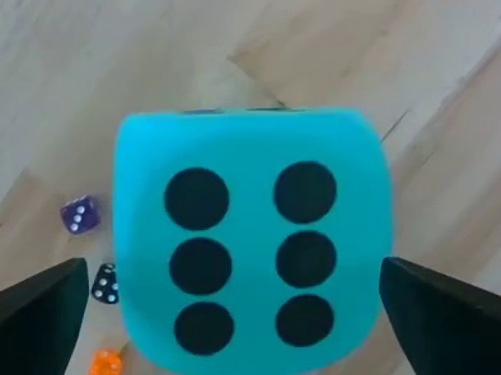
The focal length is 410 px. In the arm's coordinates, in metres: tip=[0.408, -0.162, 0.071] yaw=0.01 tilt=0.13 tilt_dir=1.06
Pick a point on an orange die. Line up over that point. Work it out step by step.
Orange die: at (107, 364)
Spot straight below the gripper: (236, 269)
Gap right in the picture ≈ -0.050 m
Gap up in the picture ≈ -0.079 m
Picture right, in the arm's axes = (cos(yaw), sin(yaw)) = (cos(0.01), sin(0.01)) = (1.000, 0.010)
Picture up, in the arm's axes = (-sin(yaw), cos(yaw)) = (-0.010, 1.000)
Move = gap right * picture right + gap up * picture up = -0.050 * (1.000, 0.010) + (-0.079) * (-0.010, 1.000) = (-0.049, -0.080) m
Goal = tip + move = (0.408, -0.162) + (-0.049, -0.080) = (0.359, -0.242) m
Distance to move = sqrt((-0.049)^2 + (-0.080)^2) = 0.094 m
Lined up already (within 0.02 m)? 0.094 >= 0.02, so no
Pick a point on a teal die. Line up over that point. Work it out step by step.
Teal die: at (253, 188)
Spot straight below the gripper: (236, 269)
Gap right in the picture ≈ 0.004 m
Gap up in the picture ≈ 0.022 m
Picture right, in the arm's axes = (cos(yaw), sin(yaw)) = (cos(0.01), sin(0.01)) = (1.000, 0.010)
Picture up, in the arm's axes = (-sin(yaw), cos(yaw)) = (-0.010, 1.000)
Move = gap right * picture right + gap up * picture up = 0.004 * (1.000, 0.010) + 0.022 * (-0.010, 1.000) = (0.004, 0.022) m
Goal = tip + move = (0.408, -0.162) + (0.004, 0.022) = (0.412, -0.140) m
Distance to move = sqrt(0.004^2 + 0.022^2) = 0.022 m
Lined up already (within 0.02 m)? 0.022 >= 0.02, so no
